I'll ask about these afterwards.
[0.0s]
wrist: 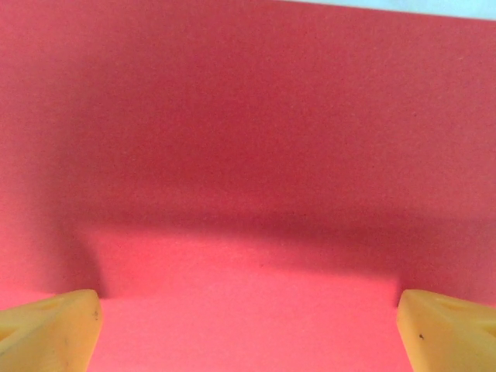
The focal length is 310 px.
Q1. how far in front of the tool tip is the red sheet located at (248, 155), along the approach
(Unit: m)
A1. 0.008 m.

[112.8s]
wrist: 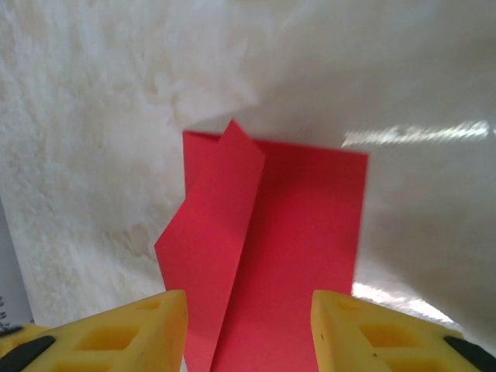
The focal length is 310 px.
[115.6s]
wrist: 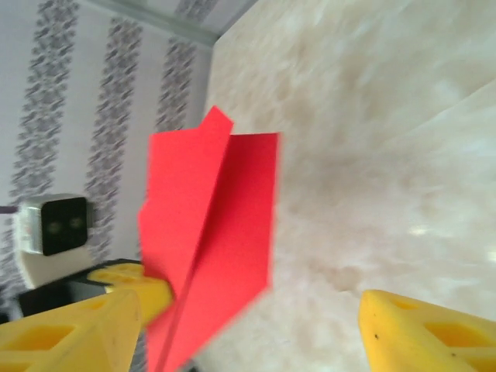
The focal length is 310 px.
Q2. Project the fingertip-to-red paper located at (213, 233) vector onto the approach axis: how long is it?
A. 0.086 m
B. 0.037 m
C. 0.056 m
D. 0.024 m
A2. A.

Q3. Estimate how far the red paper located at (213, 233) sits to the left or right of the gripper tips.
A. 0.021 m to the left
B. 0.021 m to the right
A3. A.

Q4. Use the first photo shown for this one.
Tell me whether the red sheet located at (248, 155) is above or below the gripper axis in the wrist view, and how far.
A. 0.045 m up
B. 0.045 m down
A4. A.

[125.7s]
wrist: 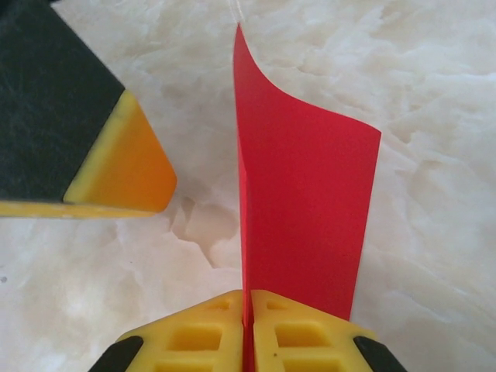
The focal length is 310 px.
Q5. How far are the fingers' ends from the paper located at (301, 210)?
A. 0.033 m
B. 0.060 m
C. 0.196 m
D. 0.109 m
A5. B.

